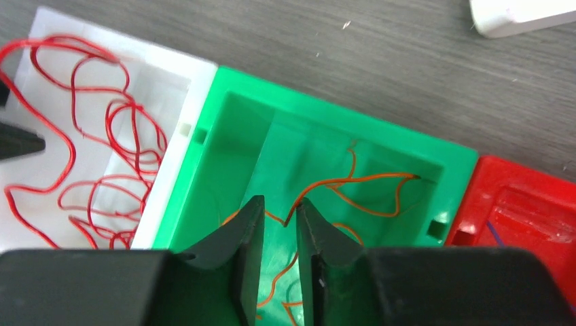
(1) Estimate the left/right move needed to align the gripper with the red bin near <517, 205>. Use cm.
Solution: right by 13.7 cm
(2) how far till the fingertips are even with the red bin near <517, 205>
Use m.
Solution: 0.008 m
